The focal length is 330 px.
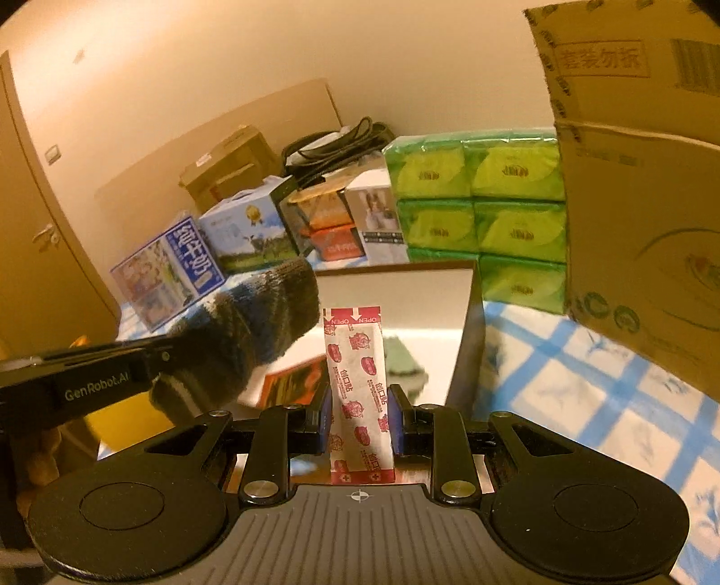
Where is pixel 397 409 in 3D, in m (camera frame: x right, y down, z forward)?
(0.013, 0.033, 0.108)

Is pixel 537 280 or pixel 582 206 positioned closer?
pixel 582 206

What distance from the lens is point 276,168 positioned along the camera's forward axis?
4.754 ft

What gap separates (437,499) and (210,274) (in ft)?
3.193

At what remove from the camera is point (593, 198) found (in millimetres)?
285

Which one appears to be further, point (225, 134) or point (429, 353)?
point (225, 134)

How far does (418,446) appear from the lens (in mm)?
93

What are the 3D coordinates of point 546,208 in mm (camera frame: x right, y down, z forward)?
(235, -129, 363)

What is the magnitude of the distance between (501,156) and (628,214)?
17.8 cm

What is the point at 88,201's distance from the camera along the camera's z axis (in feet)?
4.046

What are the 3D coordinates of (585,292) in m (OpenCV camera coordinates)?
(0.295, -0.024, 0.368)

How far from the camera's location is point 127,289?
781mm

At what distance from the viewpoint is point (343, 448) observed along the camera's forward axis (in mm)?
141

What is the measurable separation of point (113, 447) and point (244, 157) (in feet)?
4.563

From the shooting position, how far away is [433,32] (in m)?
0.839

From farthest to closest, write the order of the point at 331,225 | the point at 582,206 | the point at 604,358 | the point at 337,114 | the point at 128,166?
1. the point at 337,114
2. the point at 128,166
3. the point at 331,225
4. the point at 604,358
5. the point at 582,206

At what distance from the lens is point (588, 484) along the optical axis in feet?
0.163

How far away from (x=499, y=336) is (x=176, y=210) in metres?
1.587

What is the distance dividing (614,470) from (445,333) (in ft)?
1.432

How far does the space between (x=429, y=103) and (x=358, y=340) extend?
4.180ft

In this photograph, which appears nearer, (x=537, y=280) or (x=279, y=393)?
(x=537, y=280)

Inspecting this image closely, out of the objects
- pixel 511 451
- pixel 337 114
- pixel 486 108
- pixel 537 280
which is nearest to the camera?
pixel 511 451

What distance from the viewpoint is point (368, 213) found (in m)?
0.610
